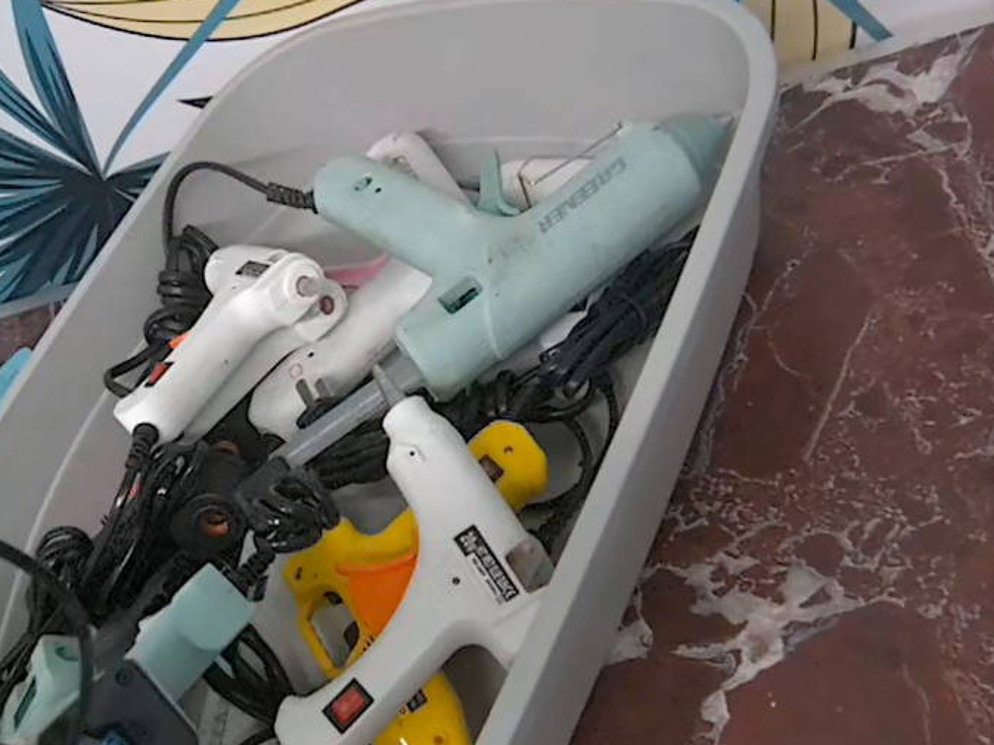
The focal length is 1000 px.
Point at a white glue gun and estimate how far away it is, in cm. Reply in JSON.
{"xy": [273, 297], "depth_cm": 46.1}
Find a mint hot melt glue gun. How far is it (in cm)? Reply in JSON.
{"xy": [509, 266], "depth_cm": 41.0}
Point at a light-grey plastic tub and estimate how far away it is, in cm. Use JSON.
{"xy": [509, 75], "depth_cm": 50.3}
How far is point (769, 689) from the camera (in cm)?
34.9
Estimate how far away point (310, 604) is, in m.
0.39
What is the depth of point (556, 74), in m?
0.49
